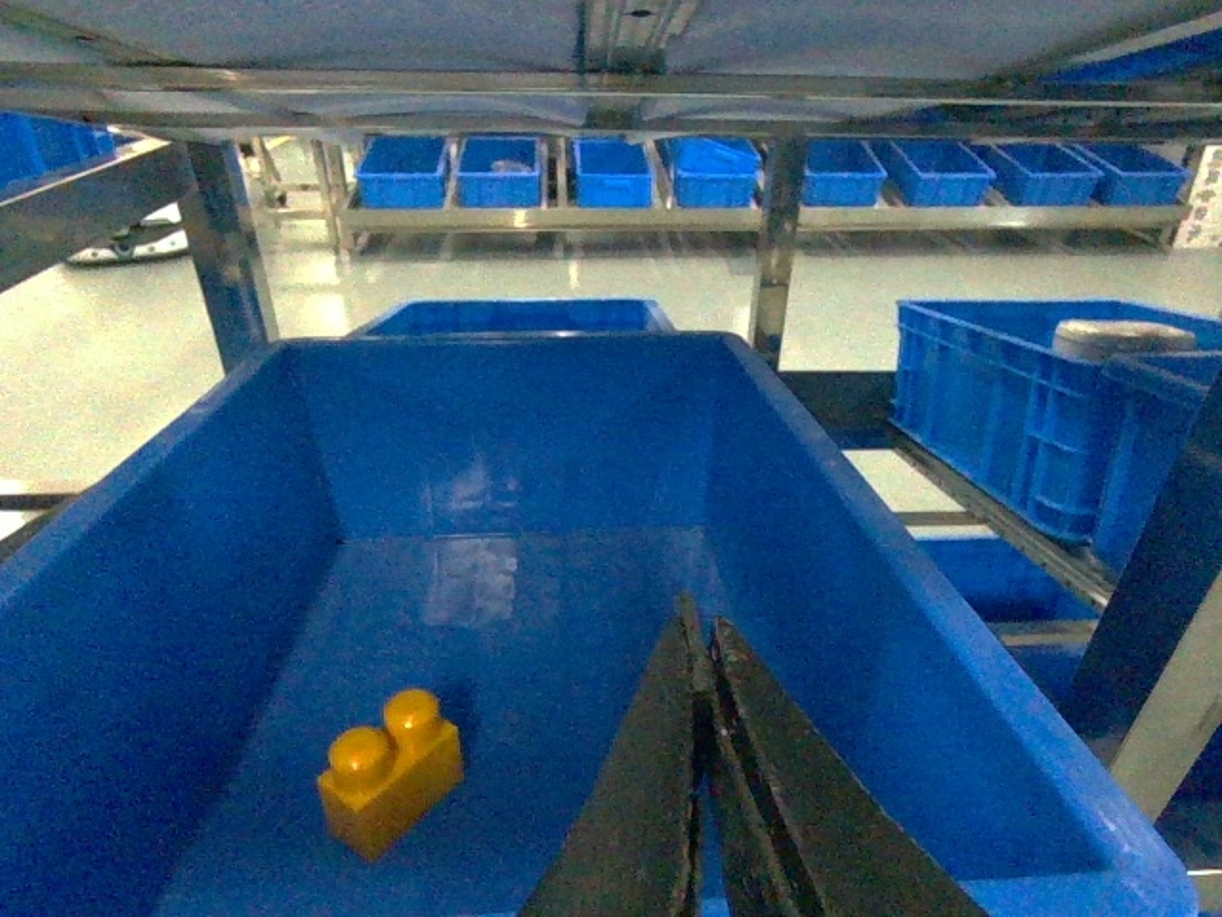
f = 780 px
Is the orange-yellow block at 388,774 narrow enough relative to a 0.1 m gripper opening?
Yes.
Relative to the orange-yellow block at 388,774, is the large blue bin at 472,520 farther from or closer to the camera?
farther
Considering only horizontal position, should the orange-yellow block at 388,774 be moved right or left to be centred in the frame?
right
